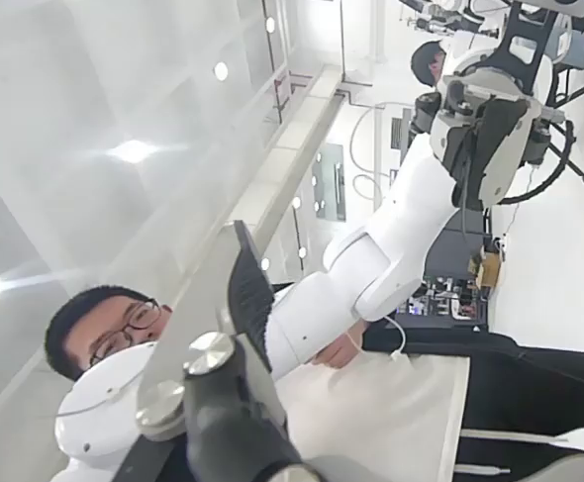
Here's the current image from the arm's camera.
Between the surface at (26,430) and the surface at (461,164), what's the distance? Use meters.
5.138 meters.
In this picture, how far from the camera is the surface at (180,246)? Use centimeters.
589.5 centimeters.
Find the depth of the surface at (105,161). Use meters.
5.065 meters.
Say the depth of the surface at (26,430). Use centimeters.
471.4 centimeters.
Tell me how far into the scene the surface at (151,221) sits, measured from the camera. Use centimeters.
554.3 centimeters.
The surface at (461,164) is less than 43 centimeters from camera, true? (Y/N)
Y.
